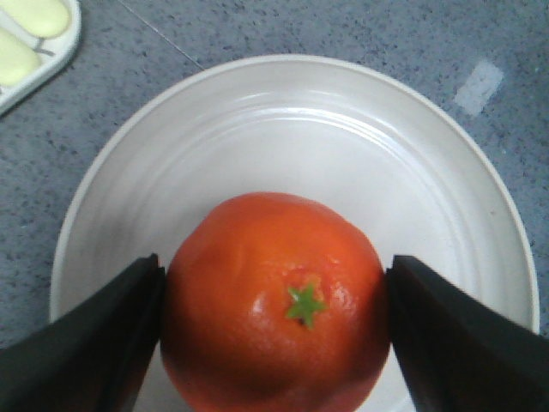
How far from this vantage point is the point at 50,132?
0.197 m

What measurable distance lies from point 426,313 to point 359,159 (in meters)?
0.137

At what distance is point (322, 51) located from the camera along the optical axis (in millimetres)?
237

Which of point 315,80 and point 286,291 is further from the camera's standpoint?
point 315,80

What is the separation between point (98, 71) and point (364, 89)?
0.132 m

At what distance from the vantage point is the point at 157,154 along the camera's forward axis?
19.2cm

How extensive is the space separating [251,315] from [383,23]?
0.694 feet

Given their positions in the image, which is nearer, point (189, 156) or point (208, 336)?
point (208, 336)

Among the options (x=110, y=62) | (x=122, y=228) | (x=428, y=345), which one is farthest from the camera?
(x=110, y=62)

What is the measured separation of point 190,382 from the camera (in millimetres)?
100

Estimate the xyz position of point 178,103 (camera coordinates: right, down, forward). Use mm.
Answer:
(-43, -37, 188)

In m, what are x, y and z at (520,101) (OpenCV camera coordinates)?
(0.144, -0.050, 0.250)

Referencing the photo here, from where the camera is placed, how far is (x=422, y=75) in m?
0.244

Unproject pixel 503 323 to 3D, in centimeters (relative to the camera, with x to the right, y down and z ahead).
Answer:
(4.1, 2.5, 7.7)

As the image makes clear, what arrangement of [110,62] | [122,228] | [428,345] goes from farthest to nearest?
[110,62]
[122,228]
[428,345]

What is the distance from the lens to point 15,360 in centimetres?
6.7

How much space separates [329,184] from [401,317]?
0.116m

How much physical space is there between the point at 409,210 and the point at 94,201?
150 millimetres

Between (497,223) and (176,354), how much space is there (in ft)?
0.545

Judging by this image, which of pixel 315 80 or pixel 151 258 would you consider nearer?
pixel 151 258

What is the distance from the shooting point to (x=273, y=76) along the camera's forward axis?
0.203 m

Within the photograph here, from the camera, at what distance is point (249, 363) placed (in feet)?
0.302

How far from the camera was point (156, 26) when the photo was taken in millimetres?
223
